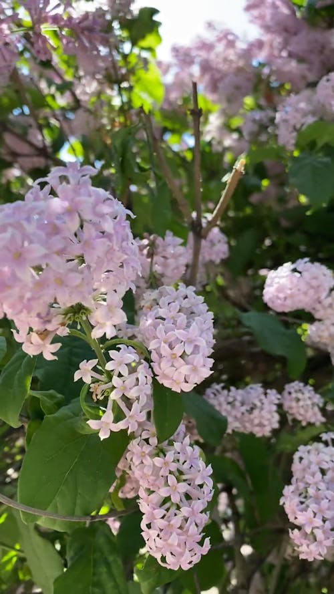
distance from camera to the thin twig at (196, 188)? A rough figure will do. 63 cm
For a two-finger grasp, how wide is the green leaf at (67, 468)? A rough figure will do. 6 cm
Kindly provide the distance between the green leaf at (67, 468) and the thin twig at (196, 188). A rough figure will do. 22 cm
